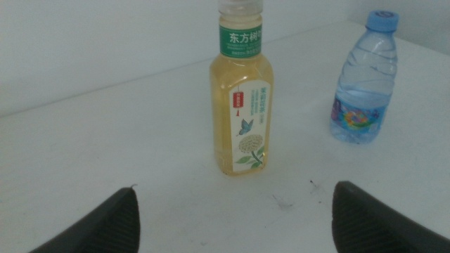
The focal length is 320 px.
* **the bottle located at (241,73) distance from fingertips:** 194mm.
